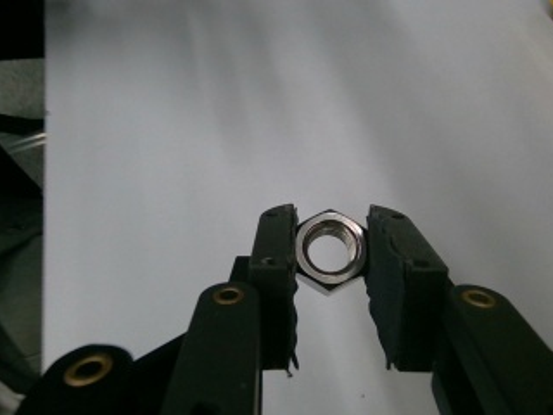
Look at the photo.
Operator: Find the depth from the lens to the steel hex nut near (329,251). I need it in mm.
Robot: It's roughly 172 mm from the lens.
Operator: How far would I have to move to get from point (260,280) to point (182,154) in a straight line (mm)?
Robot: The distance is about 151 mm.
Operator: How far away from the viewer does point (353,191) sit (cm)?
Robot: That's 18.3 cm.
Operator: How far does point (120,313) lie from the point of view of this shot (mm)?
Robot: The camera is 177 mm from point (120,313).
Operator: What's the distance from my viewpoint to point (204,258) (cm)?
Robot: Approximately 18.2 cm.
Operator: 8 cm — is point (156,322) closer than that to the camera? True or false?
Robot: False
